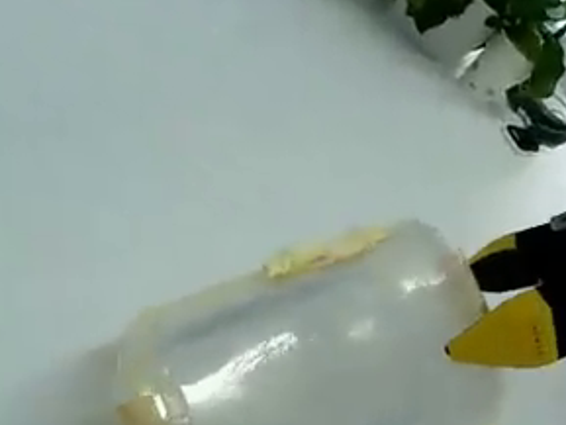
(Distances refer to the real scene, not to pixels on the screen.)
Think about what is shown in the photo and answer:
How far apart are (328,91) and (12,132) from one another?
0.254 metres

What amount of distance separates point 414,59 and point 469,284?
39.6cm

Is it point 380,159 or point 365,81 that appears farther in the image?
point 365,81

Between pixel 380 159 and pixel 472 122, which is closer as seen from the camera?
pixel 380 159

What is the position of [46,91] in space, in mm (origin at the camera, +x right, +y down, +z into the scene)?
(-144, -81, 221)

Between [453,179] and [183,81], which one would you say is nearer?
[183,81]

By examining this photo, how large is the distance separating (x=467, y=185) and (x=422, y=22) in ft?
0.890

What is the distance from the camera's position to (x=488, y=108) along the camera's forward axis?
0.569m

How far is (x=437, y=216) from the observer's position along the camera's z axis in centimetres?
34.4

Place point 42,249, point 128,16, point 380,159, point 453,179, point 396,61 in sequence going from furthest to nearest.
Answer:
point 396,61 → point 453,179 → point 380,159 → point 128,16 → point 42,249

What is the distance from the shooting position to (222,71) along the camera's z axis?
301 millimetres

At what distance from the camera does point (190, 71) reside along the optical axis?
28.6 cm

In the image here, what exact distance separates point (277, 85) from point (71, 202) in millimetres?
191

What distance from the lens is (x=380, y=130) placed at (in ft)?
1.197

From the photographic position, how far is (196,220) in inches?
8.87

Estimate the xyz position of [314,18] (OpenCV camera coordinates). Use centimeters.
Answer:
(3.6, -21.6, 42.4)

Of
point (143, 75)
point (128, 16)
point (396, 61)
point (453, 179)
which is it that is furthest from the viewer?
point (396, 61)

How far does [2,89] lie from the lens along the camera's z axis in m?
0.206

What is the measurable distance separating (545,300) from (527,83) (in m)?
0.509

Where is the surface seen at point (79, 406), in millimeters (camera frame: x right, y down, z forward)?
(-88, 81, 149)

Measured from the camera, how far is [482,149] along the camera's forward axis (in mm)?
473

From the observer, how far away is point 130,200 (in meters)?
0.212

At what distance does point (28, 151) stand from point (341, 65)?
0.298 metres
